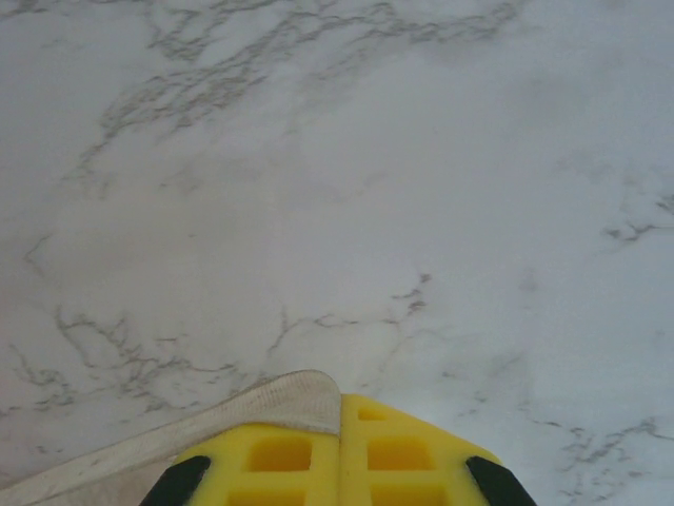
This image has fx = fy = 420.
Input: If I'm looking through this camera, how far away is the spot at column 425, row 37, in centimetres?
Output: 14.7 cm from the camera.
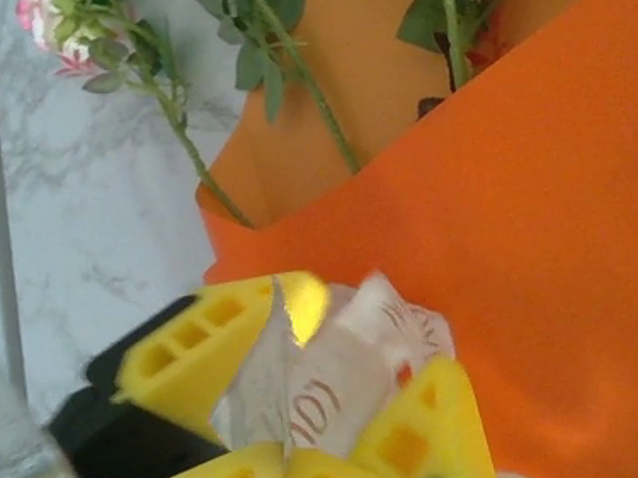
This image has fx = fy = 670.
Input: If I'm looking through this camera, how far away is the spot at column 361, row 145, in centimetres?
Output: 33.5 cm from the camera.
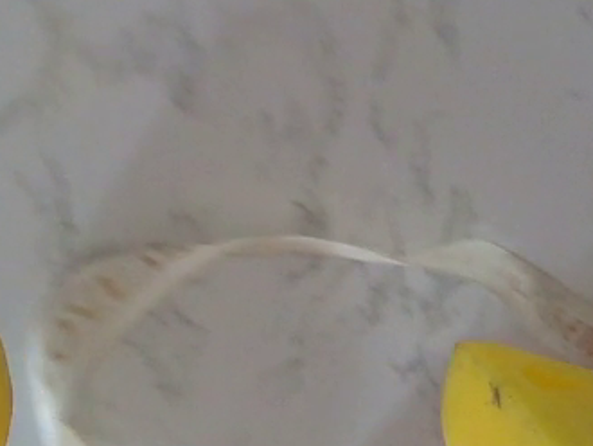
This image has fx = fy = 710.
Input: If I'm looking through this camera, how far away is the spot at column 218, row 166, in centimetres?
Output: 17.8 cm from the camera.
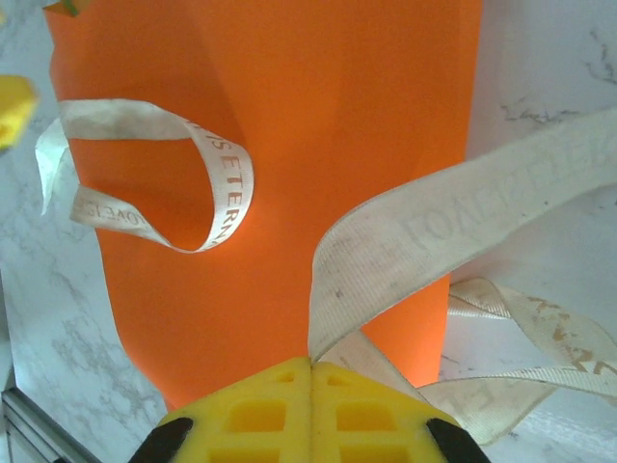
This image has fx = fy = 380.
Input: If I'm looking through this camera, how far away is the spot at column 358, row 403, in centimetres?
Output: 7.1 cm from the camera.
